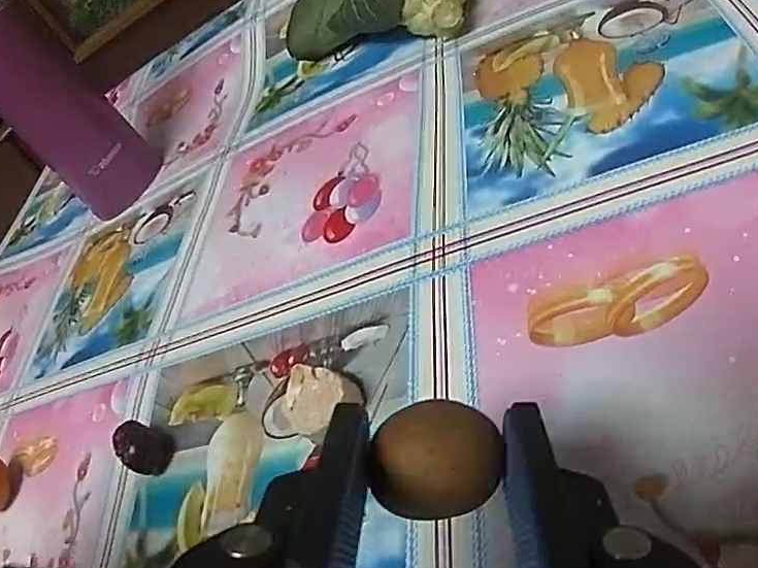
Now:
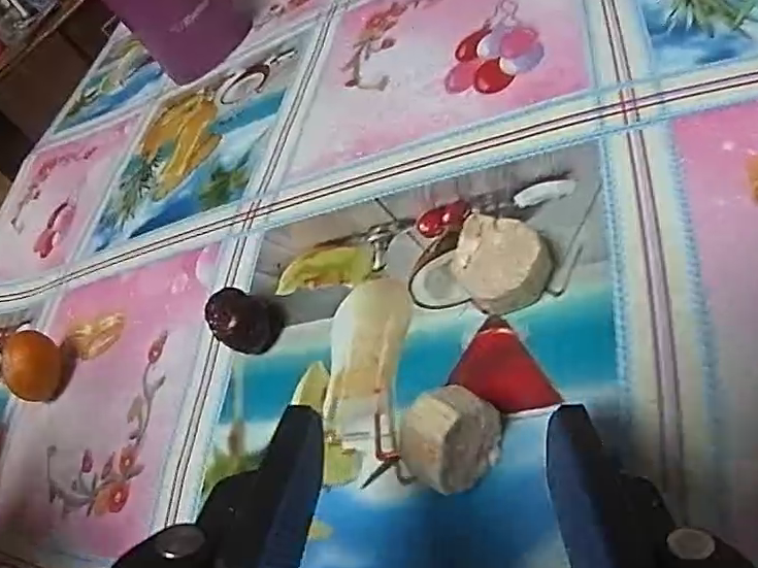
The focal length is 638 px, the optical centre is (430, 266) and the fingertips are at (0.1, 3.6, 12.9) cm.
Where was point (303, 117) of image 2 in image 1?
[195, 261]
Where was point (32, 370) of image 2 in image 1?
out of view
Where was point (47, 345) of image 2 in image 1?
out of view
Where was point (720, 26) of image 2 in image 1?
[529, 163]
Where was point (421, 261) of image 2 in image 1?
[271, 398]
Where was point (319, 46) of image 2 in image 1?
[212, 190]
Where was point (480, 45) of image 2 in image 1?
[332, 194]
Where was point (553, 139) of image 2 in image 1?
[375, 287]
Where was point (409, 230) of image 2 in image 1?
[264, 371]
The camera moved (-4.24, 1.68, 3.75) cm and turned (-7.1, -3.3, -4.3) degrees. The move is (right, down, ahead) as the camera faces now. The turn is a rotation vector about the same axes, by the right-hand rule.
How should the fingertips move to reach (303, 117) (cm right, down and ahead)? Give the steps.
Same point in image 1: (195, 261)
Lens distortion: too large to triangulate
Depth ≈ 26.9 cm
Right of the camera ≈ -5.5 cm
Down from the camera ≈ -6.5 cm
From the fingertips = (right, down, depth) − fingertips = (-5.5, -6.5, 26.9) − (0.1, 3.6, 12.9) = (-5.6, -10.1, 14.0) cm
Between the fingers? no
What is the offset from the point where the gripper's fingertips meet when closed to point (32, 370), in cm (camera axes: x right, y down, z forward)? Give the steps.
Same point in image 1: out of view, so can't triangulate
Depth ≈ 23.0 cm
Right of the camera ≈ -16.9 cm
Down from the camera ≈ 4.5 cm
From the fingertips = (right, down, depth) − fingertips = (-16.9, 4.5, 23.0) − (0.1, 3.6, 12.9) = (-17.0, 0.9, 10.1) cm
Between the fingers? no
